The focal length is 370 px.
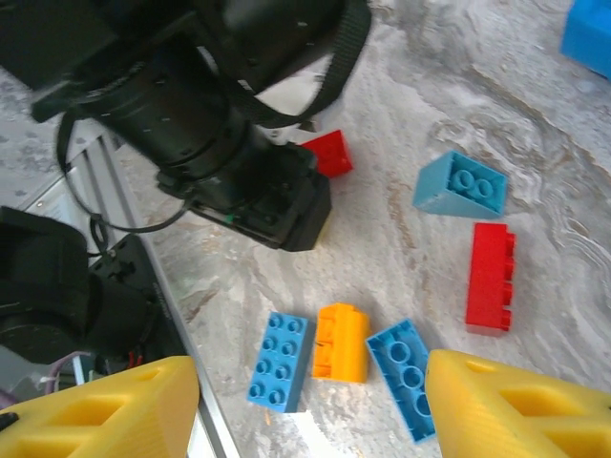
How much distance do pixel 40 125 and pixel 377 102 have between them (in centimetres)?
43.1

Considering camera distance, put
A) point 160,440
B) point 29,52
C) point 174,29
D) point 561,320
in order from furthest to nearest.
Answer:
point 561,320
point 174,29
point 29,52
point 160,440

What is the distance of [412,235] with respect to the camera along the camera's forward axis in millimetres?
278

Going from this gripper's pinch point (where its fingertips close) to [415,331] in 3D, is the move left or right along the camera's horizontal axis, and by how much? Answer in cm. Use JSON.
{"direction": "right", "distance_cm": 6.6}

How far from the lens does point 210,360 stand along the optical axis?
305 millimetres

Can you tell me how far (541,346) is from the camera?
21.8 cm

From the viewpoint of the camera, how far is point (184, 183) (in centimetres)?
19.9

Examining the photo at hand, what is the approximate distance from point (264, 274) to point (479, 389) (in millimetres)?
258

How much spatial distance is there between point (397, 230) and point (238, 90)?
6.61 inches

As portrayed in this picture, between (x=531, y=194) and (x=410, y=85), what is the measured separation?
5.81 inches

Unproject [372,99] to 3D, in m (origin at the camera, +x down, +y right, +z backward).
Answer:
(-0.122, 0.062, -0.348)

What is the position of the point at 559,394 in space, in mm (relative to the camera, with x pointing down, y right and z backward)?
(30, 46, -67)

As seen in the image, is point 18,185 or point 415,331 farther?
point 18,185

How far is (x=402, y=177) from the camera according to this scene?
302 millimetres

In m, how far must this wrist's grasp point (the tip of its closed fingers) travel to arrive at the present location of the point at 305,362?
0.184

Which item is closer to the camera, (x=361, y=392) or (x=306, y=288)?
(x=361, y=392)

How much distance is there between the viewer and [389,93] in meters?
0.343

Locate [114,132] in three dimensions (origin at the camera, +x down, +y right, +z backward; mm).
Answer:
(-41, -82, -157)

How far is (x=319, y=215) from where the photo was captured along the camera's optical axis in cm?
26.5

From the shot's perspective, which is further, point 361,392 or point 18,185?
point 18,185

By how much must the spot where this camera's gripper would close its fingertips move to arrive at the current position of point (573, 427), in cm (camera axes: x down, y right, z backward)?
(-0.5, 4.0, 3.6)

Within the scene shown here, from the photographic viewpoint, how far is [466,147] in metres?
0.290

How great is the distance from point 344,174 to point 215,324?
0.560 ft

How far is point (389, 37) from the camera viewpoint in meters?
0.372

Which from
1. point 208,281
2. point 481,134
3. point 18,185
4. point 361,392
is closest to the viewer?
point 361,392

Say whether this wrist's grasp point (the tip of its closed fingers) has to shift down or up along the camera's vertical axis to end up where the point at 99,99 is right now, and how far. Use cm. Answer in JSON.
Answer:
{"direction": "up", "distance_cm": 8.4}
